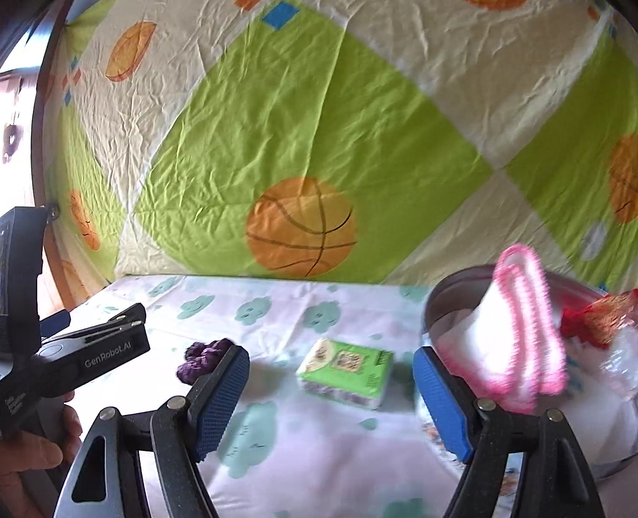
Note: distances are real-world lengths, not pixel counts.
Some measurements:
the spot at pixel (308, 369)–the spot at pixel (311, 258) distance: 7.3 inches
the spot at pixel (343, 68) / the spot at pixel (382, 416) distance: 13.5 inches
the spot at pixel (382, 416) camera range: 6.7 inches
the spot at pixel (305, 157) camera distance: 11.3 inches
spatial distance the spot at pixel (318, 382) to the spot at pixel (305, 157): 9.2 inches
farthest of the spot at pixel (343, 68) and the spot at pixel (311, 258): The spot at pixel (311, 258)
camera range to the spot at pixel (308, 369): 7.6 inches
